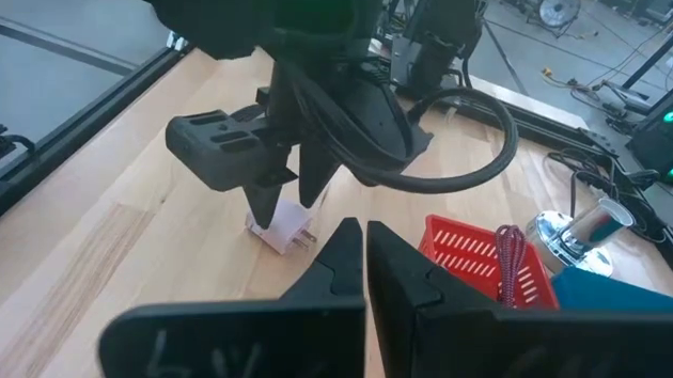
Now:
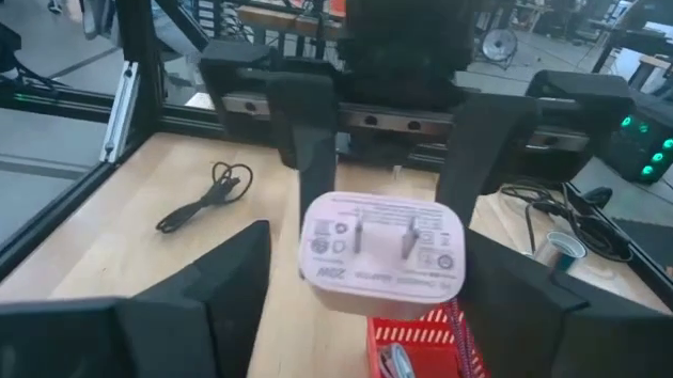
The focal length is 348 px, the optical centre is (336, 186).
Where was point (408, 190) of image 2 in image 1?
[458, 137]
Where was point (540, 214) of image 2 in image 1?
[581, 184]
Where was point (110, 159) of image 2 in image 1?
[177, 47]
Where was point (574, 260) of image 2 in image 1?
[617, 228]
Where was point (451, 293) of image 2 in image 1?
moved
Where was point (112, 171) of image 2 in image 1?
[178, 60]
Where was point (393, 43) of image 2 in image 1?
moved
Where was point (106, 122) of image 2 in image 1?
hidden
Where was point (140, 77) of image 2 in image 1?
out of view
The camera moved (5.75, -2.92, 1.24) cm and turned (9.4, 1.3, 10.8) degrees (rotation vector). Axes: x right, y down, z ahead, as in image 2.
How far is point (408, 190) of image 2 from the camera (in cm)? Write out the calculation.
In image 1: (458, 137)
Lens distortion: small
With the camera's turn undone = (458, 137) rotated by (-9.4, -1.3, -10.8) degrees = (442, 174)
Parallax in x = 442 - 408 = 34 px
Pixels from centre = 442 - 336 = 106 px
Depth = (focal length * move right - pixels from centre * move ahead) / parallax = (348 * 5.75 - 106 * 1.24) / 34 = (2001 - 131.44) / 34 = 1869.56 / 34 = 55.0 cm
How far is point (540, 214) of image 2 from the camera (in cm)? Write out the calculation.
In image 1: (581, 184)
Lens distortion: small
With the camera's turn undone = (581, 184) rotated by (-9.4, -1.3, -10.8) degrees = (571, 196)
Parallax in x = 571 - 540 = 31 px
Pixels from centre = 571 - 336 = 235 px
Depth = (focal length * move right - pixels from centre * move ahead) / parallax = (348 * 5.75 - 235 * 1.24) / 31 = (2001 - 291.4) / 31 = 1709.6 / 31 = 55.1 cm
